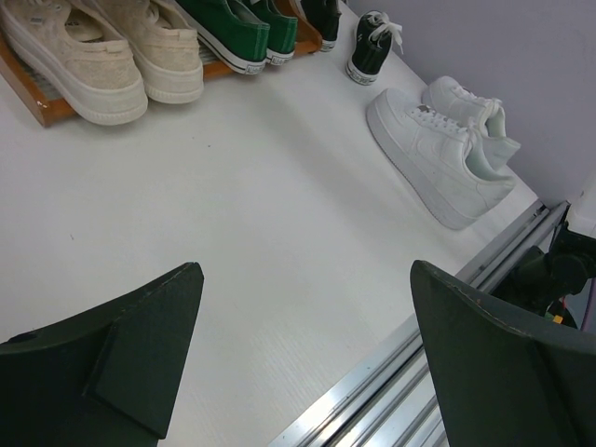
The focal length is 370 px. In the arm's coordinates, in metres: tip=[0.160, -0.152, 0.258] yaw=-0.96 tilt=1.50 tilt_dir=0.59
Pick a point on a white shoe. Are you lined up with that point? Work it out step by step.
White shoe: at (62, 39)
Spot straight below the gripper: (217, 389)
Offset right in the picture ~ -0.217 m
Offset up in the picture ~ 0.292 m
Picture right, in the arm's axes = (cos(yaw), sin(yaw)) = (cos(-0.96), sin(-0.96)) = (0.574, -0.819)
Picture up, in the arm's axes = (-sin(yaw), cos(yaw)) = (0.819, 0.574)
Move = offset right * picture right + offset up * picture up = -0.217 * (0.574, -0.819) + 0.292 * (0.819, 0.574) = (0.115, 0.345) m
Target = tip + move = (0.160, -0.152) + (0.115, 0.345) = (0.275, 0.193) m
Length of the move = sqrt(0.115**2 + 0.345**2) = 0.364 m
Lined up (within 0.02 m)? 0.364 >= 0.02, so no
